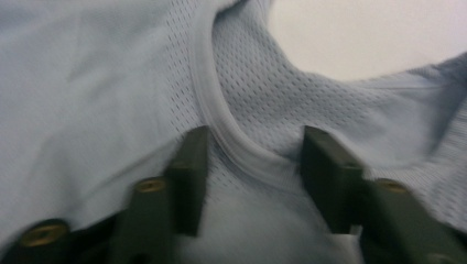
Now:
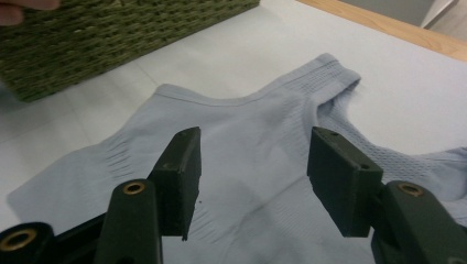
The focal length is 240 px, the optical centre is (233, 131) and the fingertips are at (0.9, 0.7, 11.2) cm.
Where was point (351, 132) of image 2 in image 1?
[265, 45]
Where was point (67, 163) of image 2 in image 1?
out of view
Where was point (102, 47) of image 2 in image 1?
out of view
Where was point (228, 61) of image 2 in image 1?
out of view
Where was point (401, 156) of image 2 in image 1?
[337, 86]
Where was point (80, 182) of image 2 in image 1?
out of view
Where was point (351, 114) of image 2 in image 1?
[275, 13]
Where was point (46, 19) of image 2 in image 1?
out of view
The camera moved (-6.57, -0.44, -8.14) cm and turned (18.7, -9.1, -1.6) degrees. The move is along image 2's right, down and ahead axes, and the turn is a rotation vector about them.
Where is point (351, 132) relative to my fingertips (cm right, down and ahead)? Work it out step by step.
In image 1: (265, 45)
Lens distortion: small
Without the rotation = (265, 45) rotated by (-18.7, 9.1, 1.6) degrees = (303, 127)
Parallax in x = 303 − 351 = -48 px
Pixels from centre = 303 − 233 = 70 px
Depth = (focal length × move right − pixels from centre × move ahead) ÷ parallax = (240 × (-6.57) − 70 × (-8.14)) ÷ (-48) = (-1576.8 − (-569.8)) ÷ (-48) = -1007 ÷ (-48) = 21.0 cm
Right of the camera ≈ 10.5 cm
Down from the camera ≈ 0.1 cm
Offset = (right, down, depth) − fingertips = (10.5, 0.1, 21.0) − (0.9, 0.7, 11.2) = (9.6, -0.6, 9.8) cm
Is that point where the fingertips would close? no
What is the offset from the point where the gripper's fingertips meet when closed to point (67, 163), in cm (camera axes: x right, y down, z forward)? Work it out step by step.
In image 1: out of view, so can't triangulate
Depth by eye ≈ 21.0 cm
Right of the camera = (x − centre x) × depth ÷ focal length = (67 − 233) × 21.0 ÷ 240 = -14.5 cm
Down from the camera = (y − centre y) × depth ÷ focal length = (163 − 131) × 21.0 ÷ 240 = 2.8 cm
Offset = (right, down, depth) − fingertips = (-14.5, 2.8, 21.0) − (0.9, 0.7, 11.2) = (-15.4, 2.1, 9.8) cm
Is that point where the fingertips would close? no
